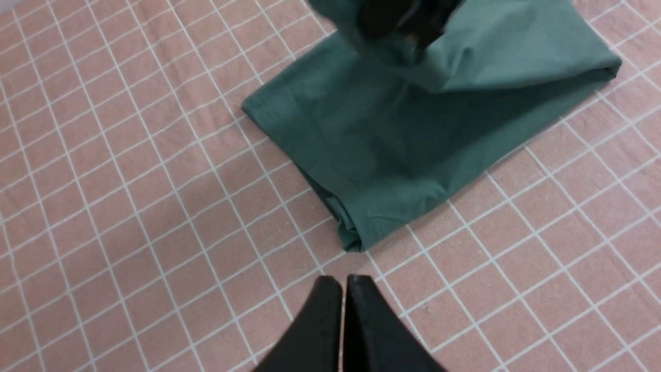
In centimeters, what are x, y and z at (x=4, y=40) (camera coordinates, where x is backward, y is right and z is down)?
(-62.2, -43.9, -20.2)

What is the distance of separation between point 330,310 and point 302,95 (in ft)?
1.468

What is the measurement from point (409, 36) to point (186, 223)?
301 millimetres

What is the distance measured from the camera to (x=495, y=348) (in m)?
0.419

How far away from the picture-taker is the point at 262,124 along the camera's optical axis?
1.705 ft

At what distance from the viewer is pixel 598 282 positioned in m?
0.428

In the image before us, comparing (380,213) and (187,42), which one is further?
(187,42)

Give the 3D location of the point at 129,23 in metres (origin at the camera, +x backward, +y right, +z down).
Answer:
(-0.602, -0.262, -0.216)

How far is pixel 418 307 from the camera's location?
0.439 meters

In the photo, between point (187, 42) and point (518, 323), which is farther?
point (187, 42)

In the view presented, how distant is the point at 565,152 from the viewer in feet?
1.543

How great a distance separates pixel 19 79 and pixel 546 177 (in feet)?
2.092

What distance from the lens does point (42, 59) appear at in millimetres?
602

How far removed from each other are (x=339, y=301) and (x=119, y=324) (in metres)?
0.445

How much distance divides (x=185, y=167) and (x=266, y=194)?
101 mm

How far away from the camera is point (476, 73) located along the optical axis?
0.465 meters

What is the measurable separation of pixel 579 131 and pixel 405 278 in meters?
0.233

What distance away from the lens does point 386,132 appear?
489 millimetres

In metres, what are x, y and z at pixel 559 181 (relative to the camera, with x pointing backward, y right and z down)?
(-0.462, 0.223, -0.010)

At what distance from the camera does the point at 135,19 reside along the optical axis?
0.603 meters
